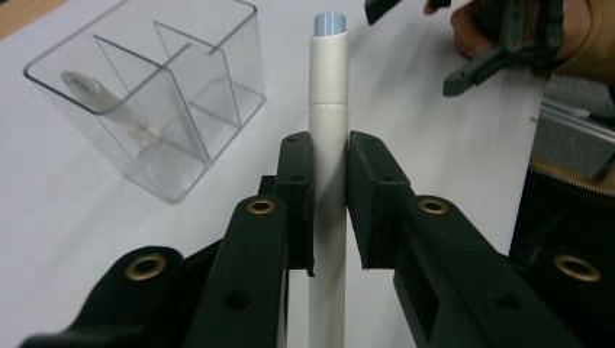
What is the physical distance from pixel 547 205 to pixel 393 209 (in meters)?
0.27

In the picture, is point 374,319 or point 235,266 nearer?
point 235,266

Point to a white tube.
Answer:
[329,109]

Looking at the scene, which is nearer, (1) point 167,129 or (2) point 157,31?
(1) point 167,129

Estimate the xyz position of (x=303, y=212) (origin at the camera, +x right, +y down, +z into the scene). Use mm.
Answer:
(-1, 10, 81)

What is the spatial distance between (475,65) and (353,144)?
0.538ft

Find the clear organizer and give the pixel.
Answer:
[155,102]

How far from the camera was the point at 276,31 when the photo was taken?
340 millimetres

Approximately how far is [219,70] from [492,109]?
24.2 cm

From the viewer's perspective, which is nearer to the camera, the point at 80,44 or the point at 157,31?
the point at 80,44

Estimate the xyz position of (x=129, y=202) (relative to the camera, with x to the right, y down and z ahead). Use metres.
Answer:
(-0.134, 0.021, 0.236)

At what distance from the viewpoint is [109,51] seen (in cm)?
18.7

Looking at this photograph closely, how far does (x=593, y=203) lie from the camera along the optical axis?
26.5 cm

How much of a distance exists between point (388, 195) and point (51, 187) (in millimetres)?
271

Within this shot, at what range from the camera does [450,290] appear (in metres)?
0.05

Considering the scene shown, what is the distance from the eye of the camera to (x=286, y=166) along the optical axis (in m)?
0.09

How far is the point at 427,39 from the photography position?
33.7cm

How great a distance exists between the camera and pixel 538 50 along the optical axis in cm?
21.0

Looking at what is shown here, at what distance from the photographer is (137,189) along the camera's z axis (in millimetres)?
241
